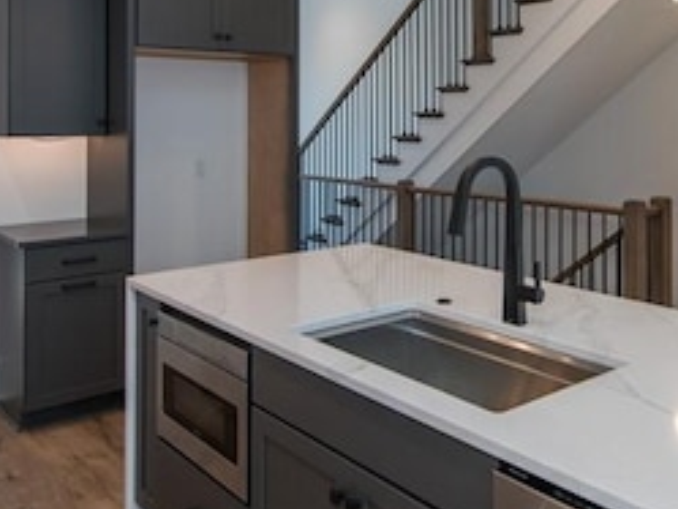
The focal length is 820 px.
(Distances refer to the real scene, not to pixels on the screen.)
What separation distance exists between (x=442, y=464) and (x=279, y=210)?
326 cm

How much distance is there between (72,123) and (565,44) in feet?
8.91

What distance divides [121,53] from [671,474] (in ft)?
11.2

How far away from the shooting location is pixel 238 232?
4.88 meters

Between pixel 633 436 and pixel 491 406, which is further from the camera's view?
pixel 491 406

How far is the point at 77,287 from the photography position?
12.9ft

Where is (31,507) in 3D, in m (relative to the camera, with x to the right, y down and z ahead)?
(-1.08, 0.89, 3.16)

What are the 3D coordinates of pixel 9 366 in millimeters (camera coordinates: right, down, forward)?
(-1511, 502, 4056)

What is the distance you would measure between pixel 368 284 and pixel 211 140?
2502 mm

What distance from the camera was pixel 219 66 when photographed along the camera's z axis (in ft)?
15.5

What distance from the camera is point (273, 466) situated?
204 centimetres

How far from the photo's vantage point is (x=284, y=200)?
182 inches

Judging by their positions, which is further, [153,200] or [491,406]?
[153,200]

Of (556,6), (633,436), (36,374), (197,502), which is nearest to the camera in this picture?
(633,436)

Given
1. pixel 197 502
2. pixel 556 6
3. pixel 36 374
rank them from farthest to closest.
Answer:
pixel 556 6
pixel 36 374
pixel 197 502

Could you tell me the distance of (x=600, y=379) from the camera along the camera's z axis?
1.60 metres

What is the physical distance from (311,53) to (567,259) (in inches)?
162

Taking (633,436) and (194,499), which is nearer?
(633,436)

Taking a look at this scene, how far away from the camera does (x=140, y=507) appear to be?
2.88 metres

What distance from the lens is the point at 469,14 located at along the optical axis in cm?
545

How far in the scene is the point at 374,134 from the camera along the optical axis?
267 inches

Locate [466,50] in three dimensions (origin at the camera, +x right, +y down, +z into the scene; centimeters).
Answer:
(89, -141, 548)

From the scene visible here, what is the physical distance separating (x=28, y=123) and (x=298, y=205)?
4.71ft
